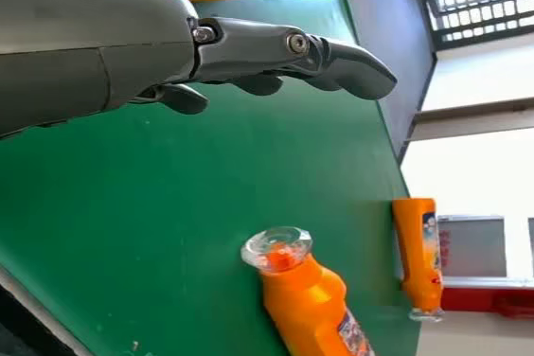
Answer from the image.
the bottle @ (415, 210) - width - 6 cm
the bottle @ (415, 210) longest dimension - 18 cm
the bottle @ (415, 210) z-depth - 59 cm
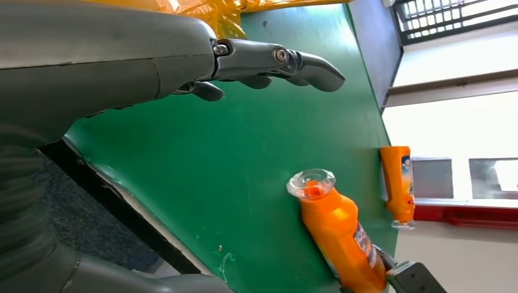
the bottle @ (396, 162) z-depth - 55 cm
